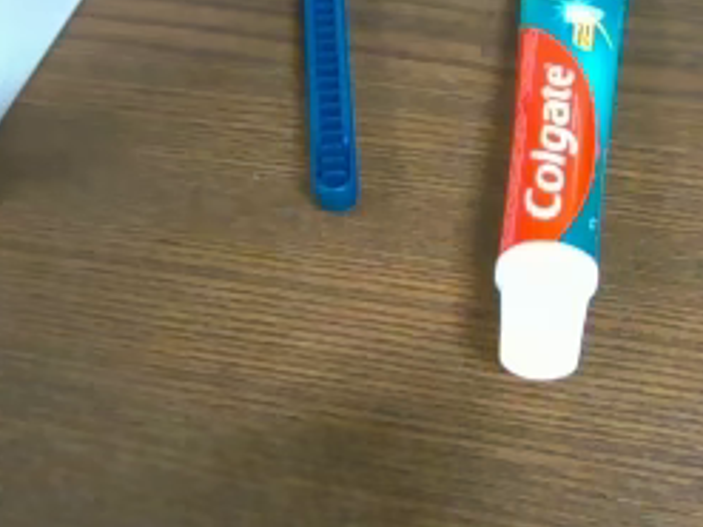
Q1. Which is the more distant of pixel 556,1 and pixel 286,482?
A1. Pixel 556,1.

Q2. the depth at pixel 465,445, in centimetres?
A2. 19.2 cm.

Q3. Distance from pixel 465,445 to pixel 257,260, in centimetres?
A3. 6.6 cm.

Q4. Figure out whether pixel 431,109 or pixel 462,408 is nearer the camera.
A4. Pixel 462,408.

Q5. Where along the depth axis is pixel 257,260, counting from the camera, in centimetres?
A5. 22.0 cm.

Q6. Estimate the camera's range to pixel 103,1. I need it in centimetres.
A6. 27.2 cm.

